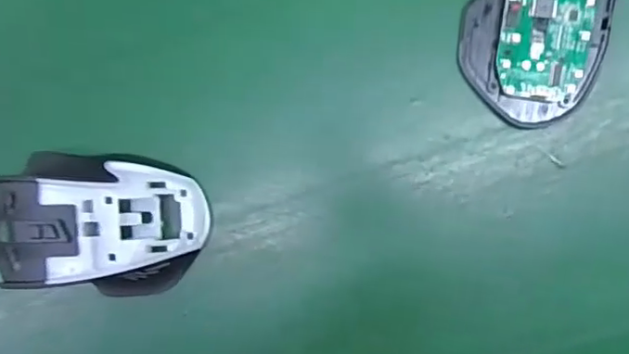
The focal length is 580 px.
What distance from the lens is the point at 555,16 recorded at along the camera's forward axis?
11.87 inches

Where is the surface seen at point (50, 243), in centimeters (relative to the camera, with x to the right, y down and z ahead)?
(-12.9, 3.4, 28.3)

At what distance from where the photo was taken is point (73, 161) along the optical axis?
13.06 inches

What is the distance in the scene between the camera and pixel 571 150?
1.006ft

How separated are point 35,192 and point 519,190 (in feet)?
0.82

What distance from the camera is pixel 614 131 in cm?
30.3

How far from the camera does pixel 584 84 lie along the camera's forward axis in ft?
0.99

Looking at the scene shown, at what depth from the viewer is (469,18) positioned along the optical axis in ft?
1.01

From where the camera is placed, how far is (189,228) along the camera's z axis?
30.5cm

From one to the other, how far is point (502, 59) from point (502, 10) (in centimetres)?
2.7

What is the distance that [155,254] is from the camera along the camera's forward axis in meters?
0.29

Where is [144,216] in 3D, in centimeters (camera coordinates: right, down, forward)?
(-8.7, 2.1, 29.7)

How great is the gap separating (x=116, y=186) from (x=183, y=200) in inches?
1.36

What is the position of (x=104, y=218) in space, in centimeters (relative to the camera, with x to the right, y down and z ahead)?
(-10.4, 2.2, 28.7)

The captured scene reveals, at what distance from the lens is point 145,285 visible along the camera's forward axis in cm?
30.7
